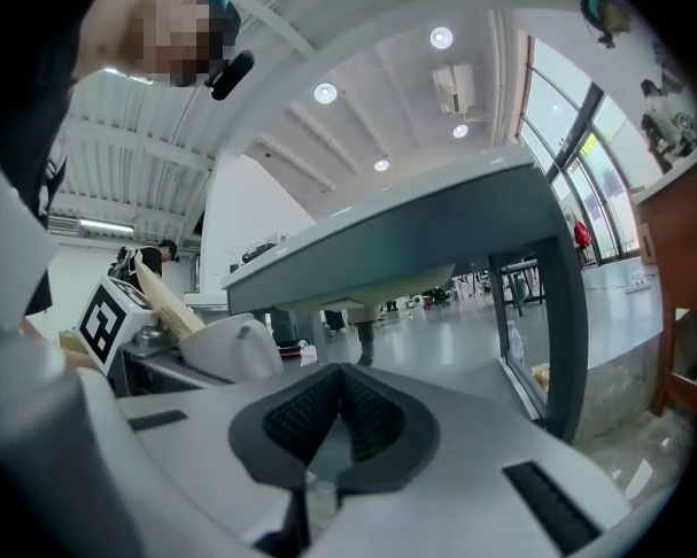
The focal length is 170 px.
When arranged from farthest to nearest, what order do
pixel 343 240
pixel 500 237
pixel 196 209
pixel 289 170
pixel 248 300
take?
pixel 289 170 → pixel 196 209 → pixel 248 300 → pixel 343 240 → pixel 500 237

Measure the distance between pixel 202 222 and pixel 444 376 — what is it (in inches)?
165.05

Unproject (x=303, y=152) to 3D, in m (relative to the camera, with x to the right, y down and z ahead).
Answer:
(-1.425, -4.075, 4.785)

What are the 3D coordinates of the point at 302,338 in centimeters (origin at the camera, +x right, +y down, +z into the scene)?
(-38.7, 49.8, 139.5)

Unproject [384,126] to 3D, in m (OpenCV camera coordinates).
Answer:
(1.076, -4.591, 4.232)

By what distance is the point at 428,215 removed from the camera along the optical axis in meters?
0.170

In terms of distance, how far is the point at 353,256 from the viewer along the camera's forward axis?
22.0 cm

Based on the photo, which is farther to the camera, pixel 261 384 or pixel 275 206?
pixel 275 206

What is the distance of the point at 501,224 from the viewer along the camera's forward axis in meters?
0.132

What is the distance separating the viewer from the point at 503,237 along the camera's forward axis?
0.131 metres

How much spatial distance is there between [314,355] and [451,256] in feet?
2.604

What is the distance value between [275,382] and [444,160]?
7.096m

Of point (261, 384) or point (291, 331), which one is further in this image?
point (291, 331)

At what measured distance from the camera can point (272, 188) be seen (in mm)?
3227

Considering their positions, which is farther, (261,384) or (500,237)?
(500,237)

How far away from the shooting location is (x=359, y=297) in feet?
1.078

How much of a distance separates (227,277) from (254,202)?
2995mm

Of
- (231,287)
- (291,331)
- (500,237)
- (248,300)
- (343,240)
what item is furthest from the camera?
(291,331)

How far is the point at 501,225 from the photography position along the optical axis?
13.2 centimetres

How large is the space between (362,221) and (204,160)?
9.469ft

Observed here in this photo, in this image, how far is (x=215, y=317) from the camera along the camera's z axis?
71.1 centimetres

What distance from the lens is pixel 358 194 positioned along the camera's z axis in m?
6.137
